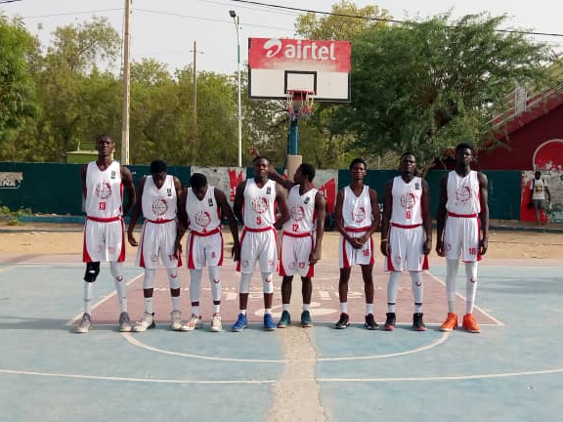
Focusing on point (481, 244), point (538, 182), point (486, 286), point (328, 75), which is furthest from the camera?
point (538, 182)

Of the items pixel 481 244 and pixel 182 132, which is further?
pixel 182 132

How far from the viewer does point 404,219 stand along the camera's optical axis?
9.07 metres

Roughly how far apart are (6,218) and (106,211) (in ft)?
59.4

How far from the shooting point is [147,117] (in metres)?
48.4

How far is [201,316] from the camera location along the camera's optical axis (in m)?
10.0

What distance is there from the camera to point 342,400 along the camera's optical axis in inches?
245

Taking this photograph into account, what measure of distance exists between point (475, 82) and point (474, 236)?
1961cm

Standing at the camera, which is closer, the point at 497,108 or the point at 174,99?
the point at 497,108

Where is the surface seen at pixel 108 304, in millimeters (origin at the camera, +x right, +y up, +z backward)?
(-2386, -1296, -10950)

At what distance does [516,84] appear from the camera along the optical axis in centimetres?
2857

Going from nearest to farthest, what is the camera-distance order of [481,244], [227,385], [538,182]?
1. [227,385]
2. [481,244]
3. [538,182]

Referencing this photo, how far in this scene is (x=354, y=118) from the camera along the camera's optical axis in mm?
27667

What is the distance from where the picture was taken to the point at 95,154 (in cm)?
3424

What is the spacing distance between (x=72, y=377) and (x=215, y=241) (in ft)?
8.34

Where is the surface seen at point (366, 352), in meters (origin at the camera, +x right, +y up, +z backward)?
(0.88, -1.47, -8.00)

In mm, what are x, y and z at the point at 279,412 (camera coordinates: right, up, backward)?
(-17, -1538, -5922)

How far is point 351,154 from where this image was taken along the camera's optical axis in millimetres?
47099

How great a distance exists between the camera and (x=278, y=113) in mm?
45467

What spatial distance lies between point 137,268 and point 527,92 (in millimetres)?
19193

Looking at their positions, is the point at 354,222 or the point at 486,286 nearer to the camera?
the point at 354,222

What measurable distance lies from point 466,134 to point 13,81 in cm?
1636

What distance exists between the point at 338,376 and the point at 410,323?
9.17 feet
